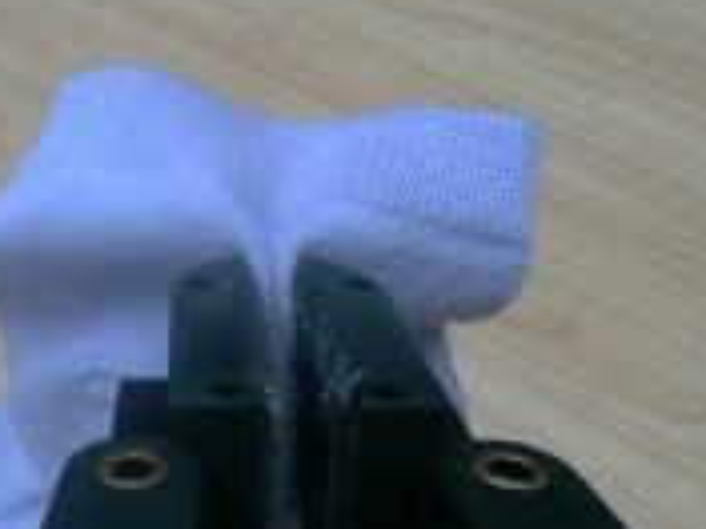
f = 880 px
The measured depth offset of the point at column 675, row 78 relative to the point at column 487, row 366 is 10 centimeters.
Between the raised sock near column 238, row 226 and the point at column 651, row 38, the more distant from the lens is the point at column 651, row 38.
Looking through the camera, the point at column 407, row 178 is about 10 centimeters away.
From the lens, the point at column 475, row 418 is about 25 centimeters away.
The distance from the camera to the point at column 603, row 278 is 29 centimeters.
